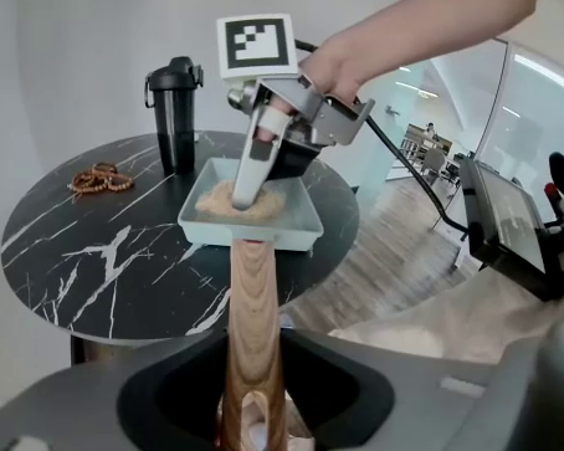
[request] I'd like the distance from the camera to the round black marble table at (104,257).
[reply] around 15.5 cm
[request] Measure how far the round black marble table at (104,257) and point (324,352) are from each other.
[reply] around 23.6 cm
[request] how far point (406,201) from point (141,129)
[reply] around 303.4 cm
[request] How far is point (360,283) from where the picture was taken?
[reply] around 120.5 cm
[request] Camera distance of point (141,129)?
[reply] around 65.3 cm
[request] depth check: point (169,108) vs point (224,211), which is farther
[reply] point (169,108)
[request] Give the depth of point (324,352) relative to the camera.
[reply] around 6.4 cm
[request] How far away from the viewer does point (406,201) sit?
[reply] around 250.8 cm
